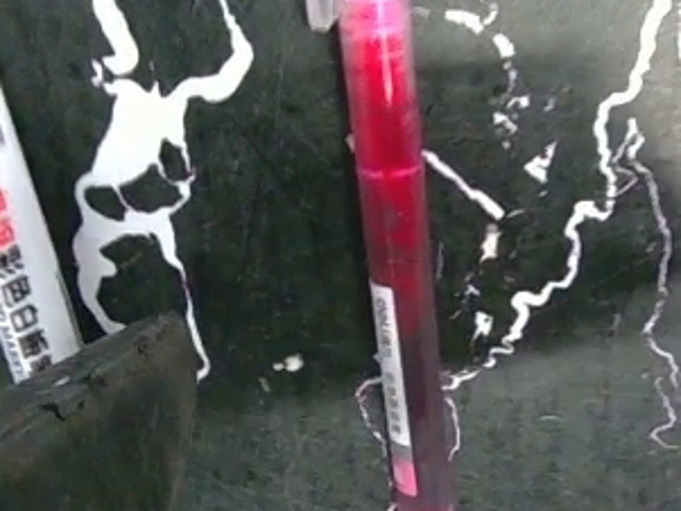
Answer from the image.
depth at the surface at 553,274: 160 mm
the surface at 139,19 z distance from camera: 140 mm
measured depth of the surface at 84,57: 142 mm
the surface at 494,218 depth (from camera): 155 mm
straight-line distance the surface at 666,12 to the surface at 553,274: 46 mm
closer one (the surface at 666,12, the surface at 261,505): the surface at 666,12
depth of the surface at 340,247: 156 mm
